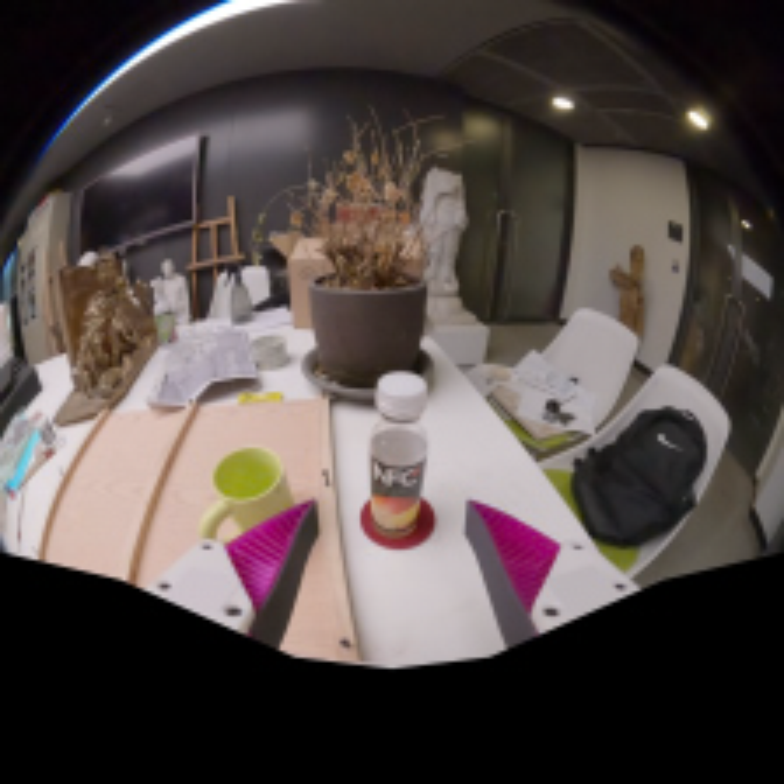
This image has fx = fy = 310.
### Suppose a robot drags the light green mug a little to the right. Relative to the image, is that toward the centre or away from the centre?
toward the centre

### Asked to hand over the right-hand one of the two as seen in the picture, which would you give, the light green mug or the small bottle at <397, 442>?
the small bottle

